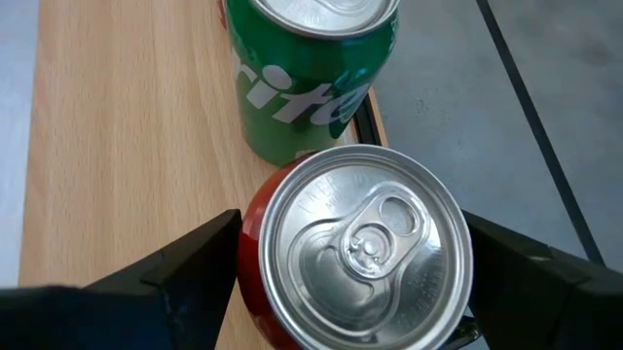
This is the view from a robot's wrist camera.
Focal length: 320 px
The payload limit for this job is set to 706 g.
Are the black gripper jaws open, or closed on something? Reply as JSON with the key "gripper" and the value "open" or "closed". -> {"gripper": "closed"}
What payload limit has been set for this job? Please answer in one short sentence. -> The payload limit is 706 g.
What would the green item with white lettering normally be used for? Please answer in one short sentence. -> It is normally used to hold a drink.
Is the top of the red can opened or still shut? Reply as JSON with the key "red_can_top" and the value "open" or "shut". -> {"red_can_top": "shut"}
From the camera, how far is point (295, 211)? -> approx. 81 mm
